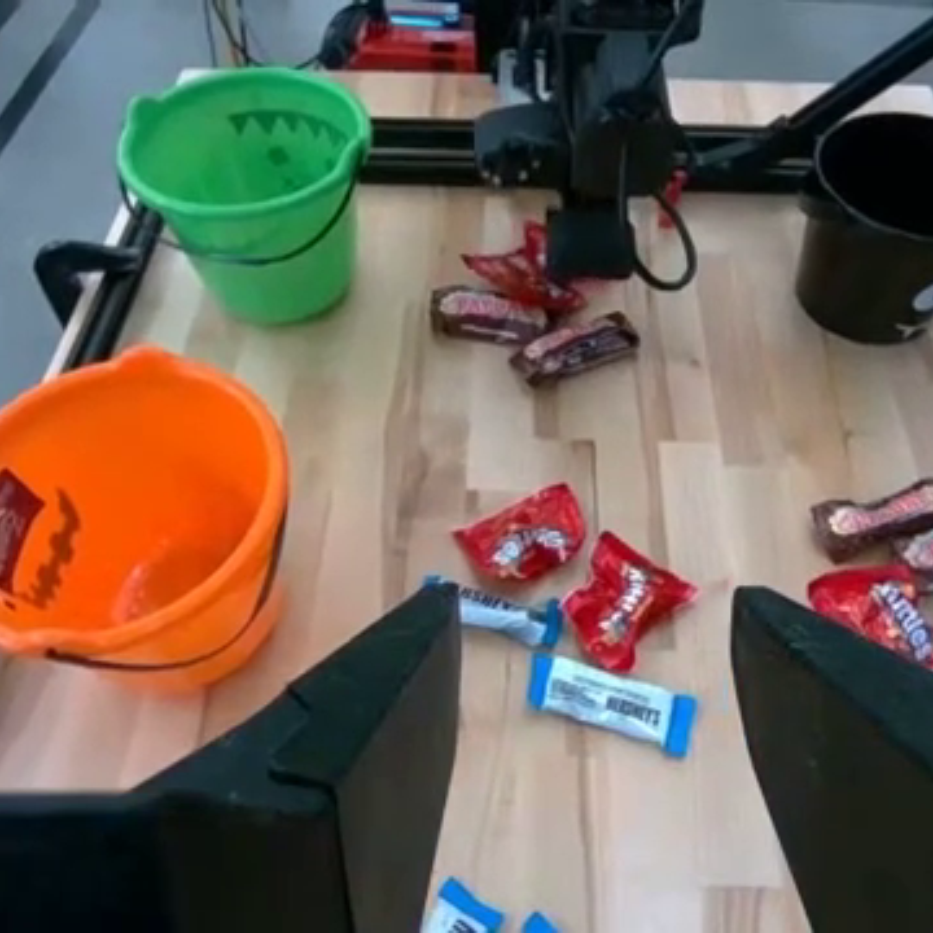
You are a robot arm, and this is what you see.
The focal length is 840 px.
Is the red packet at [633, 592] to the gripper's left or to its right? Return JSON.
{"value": "right"}
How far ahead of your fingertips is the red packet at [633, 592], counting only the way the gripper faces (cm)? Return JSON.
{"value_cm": 34.8}
